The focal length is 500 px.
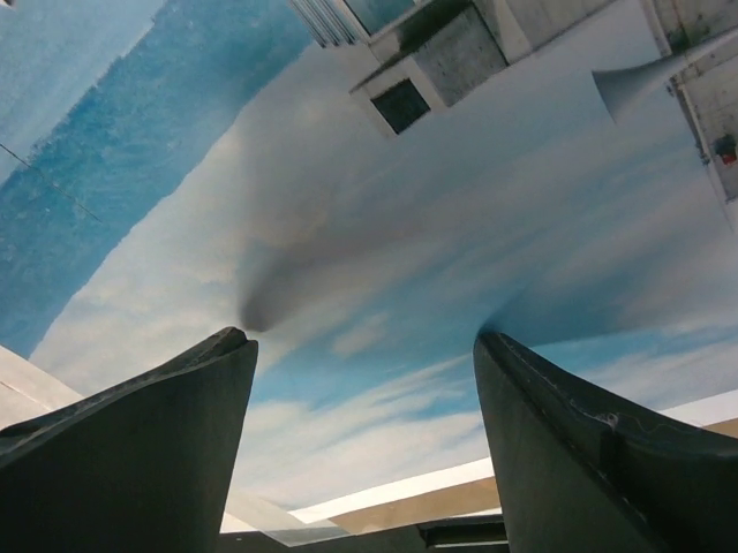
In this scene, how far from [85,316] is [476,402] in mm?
134

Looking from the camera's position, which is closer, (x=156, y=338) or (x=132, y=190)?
(x=132, y=190)

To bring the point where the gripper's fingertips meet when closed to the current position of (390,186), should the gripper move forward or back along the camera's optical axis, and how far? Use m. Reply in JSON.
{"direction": "back", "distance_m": 0.032}

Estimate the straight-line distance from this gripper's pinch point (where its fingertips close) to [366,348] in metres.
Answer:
0.011

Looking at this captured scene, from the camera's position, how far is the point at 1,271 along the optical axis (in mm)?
152

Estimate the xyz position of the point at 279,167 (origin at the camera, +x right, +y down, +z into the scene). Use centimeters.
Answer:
(-2.1, -2.5, 11.7)

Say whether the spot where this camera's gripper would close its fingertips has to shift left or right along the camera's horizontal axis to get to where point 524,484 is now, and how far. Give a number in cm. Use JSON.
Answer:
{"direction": "right", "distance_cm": 3.5}

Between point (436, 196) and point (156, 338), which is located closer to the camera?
point (436, 196)

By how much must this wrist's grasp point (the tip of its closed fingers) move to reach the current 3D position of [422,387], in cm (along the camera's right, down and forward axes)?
(2.0, 2.0, 2.1)

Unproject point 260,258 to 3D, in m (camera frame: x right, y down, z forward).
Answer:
(-0.030, -0.005, 0.138)

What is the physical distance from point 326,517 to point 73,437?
0.215 m

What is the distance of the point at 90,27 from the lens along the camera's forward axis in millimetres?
99

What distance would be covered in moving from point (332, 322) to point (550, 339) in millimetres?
65

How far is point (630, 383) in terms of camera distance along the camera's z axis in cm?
15.9

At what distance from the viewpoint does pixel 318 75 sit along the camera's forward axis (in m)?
0.101

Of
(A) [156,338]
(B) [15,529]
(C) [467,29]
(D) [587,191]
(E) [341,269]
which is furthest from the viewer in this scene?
(A) [156,338]

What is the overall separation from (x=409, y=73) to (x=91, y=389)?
173 mm

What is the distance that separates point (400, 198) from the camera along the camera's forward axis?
0.392 feet

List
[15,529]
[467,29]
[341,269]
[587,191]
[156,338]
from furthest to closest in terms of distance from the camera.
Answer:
[156,338] > [341,269] > [587,191] > [467,29] > [15,529]

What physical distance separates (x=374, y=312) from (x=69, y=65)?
0.313 ft

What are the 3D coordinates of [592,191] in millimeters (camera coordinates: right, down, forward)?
(51, -19, 113)

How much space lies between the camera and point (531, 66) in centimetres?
9.6

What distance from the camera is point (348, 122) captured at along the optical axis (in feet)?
0.352

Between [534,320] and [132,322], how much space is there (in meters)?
0.126

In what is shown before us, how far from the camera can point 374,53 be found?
97 millimetres

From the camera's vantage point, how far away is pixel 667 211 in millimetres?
115

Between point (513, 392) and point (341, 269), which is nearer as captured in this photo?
point (513, 392)
